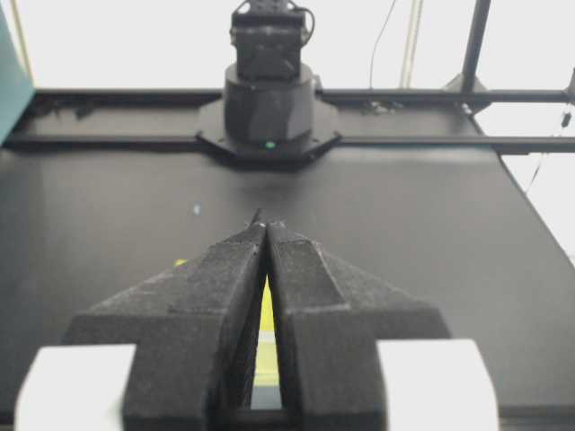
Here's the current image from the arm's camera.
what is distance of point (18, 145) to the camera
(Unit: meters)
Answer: Roughly 0.692 meters from the viewpoint.
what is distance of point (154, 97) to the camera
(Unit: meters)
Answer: Roughly 0.822 meters from the viewpoint.
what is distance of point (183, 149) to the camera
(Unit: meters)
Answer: Roughly 0.688 meters from the viewpoint.
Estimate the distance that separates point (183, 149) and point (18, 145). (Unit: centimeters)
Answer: It's about 20.2 centimeters.
